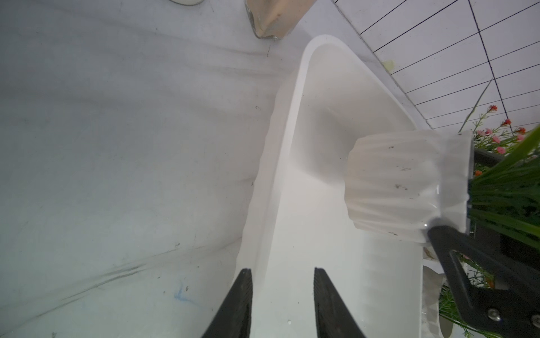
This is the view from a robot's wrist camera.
viewer distance to the point at 344,288 (centimetres):
26
real distance the point at 392,106 to the point at 79,277 (centimetres):
33
camera proximity the point at 392,106 vs the point at 244,35:
point at 244,35
depth excess of the point at 265,42 over the point at 79,277 (centimetres):
10
the point at 73,193 depth (centimetres):
12
